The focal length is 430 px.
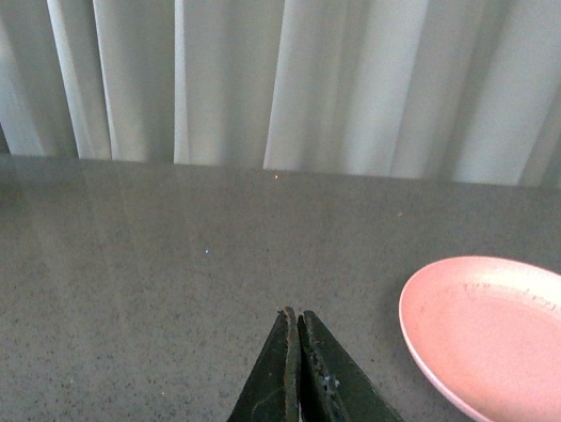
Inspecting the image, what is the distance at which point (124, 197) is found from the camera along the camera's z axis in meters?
0.642

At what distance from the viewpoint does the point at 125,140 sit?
72.6cm

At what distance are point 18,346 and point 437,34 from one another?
633 millimetres

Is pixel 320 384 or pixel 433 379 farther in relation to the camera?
pixel 433 379

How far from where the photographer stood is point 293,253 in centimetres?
52.3

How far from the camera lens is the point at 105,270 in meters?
0.481

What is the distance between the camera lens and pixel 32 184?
2.207ft

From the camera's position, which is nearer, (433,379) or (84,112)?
(433,379)

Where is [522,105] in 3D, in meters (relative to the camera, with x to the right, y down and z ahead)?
(0.352, -0.153, 0.648)

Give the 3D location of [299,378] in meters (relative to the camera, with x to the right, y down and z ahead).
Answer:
(0.003, 0.031, 0.077)

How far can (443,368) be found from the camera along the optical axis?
0.375 metres

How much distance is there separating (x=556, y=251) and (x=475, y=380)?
0.899 feet

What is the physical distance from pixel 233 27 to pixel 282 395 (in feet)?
2.070

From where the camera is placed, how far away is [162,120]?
0.727 m

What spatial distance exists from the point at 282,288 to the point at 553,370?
0.259 m

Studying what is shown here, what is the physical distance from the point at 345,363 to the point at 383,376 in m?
0.319

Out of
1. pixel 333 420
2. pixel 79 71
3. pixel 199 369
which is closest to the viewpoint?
pixel 333 420

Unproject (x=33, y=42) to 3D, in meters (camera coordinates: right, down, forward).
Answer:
(-0.391, -0.267, 0.661)

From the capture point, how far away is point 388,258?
0.525m

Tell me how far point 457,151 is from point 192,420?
1.935 ft

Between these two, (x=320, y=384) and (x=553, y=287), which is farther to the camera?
(x=553, y=287)

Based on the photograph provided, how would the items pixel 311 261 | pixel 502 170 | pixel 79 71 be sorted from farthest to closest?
pixel 502 170 > pixel 79 71 > pixel 311 261

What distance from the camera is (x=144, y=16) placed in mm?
626
